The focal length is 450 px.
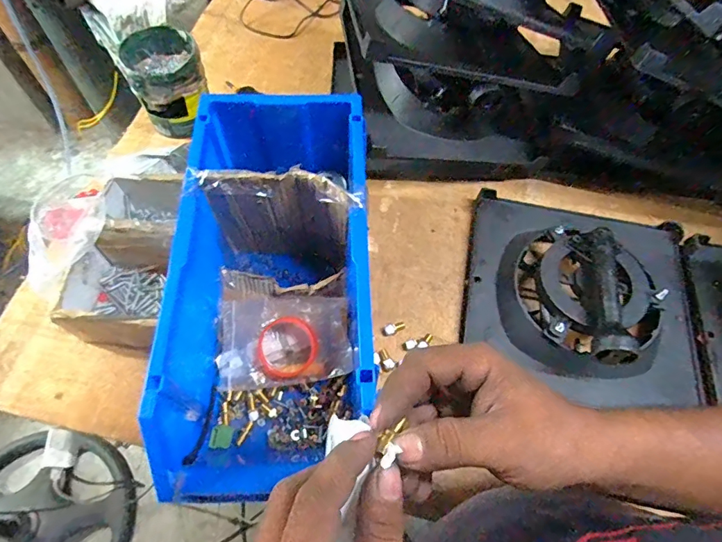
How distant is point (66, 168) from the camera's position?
166.3cm

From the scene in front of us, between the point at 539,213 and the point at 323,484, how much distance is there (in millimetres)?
571

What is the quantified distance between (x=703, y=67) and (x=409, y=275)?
44.8 cm

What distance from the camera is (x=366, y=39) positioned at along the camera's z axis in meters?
0.636

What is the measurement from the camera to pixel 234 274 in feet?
1.796

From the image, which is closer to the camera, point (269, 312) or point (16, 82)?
point (269, 312)

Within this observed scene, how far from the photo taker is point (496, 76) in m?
0.592

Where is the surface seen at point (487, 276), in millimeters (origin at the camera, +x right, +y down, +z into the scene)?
(174, 8, 613)

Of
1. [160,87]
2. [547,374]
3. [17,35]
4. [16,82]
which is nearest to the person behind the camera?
[547,374]

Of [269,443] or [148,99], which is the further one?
[148,99]

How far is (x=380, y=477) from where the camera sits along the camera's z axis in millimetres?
218

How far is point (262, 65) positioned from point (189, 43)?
17.4cm

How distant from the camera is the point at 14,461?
47.57 inches

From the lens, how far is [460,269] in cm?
63.9

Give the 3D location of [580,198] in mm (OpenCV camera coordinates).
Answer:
(351, -116, 711)

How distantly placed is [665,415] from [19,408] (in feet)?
2.148

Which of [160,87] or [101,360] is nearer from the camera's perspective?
[101,360]

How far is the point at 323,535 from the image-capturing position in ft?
0.637

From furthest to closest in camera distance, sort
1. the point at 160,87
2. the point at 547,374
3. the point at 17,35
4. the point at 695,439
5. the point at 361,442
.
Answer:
the point at 17,35
the point at 160,87
the point at 547,374
the point at 695,439
the point at 361,442

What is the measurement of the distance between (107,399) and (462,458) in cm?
48.6

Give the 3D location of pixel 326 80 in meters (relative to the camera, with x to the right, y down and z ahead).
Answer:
(-0.062, -0.345, 0.810)

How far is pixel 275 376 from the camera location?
0.517 meters

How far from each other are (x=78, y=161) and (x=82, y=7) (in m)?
0.738
